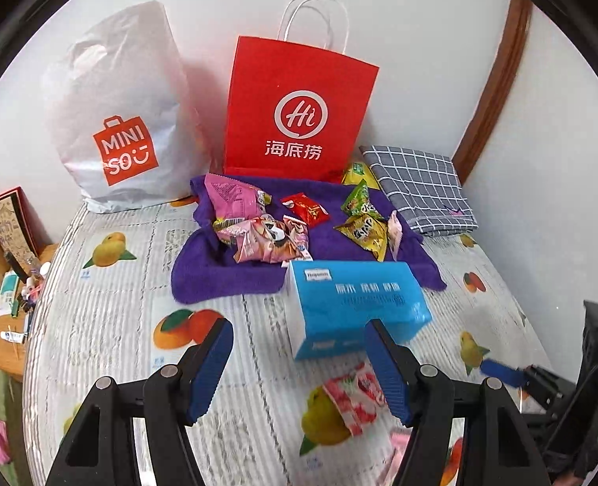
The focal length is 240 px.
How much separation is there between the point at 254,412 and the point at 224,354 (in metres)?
0.130

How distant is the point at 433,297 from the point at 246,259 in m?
0.289

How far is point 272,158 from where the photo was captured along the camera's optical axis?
1.287 ft

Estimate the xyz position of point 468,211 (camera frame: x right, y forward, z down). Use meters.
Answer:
(0.472, 0.556, -0.098)

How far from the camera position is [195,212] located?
1.032ft

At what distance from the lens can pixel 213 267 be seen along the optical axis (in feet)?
0.801

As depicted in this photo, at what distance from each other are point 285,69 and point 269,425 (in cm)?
42.9

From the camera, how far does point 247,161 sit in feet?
1.263

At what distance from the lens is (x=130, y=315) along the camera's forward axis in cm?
21.2

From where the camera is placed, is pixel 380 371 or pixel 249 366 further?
pixel 249 366

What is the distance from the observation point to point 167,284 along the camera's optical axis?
252mm

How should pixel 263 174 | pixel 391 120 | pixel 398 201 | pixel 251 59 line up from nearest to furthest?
pixel 251 59 < pixel 263 174 < pixel 398 201 < pixel 391 120

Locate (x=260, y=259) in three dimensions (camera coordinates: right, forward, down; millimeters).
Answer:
(-44, 276, 19)

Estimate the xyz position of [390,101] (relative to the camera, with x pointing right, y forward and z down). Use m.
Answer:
(0.210, 0.469, -0.333)

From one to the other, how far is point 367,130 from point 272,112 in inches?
10.99

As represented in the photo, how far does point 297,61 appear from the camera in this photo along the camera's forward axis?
27.8 cm

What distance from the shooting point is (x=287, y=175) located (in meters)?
0.421

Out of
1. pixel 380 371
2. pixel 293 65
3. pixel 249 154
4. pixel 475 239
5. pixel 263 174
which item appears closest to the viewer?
pixel 380 371

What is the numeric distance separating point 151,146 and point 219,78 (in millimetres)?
190

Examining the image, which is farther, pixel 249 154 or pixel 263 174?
pixel 263 174

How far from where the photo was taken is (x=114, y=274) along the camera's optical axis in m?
0.241

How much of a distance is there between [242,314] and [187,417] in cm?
20.2

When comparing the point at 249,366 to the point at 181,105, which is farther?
the point at 181,105
